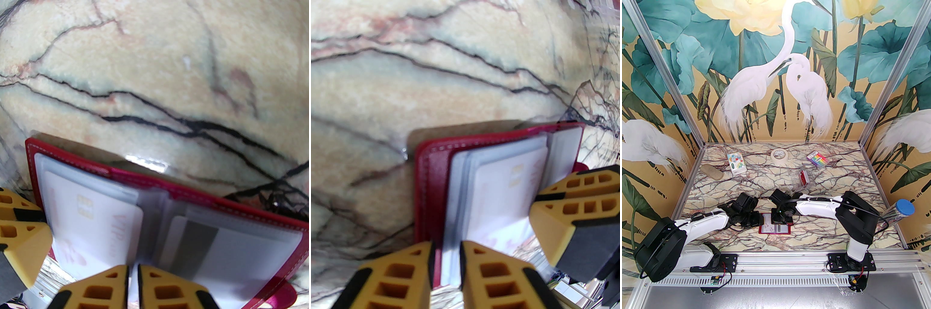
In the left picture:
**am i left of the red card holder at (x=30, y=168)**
Nope

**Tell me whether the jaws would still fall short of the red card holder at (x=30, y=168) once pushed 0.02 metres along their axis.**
Yep

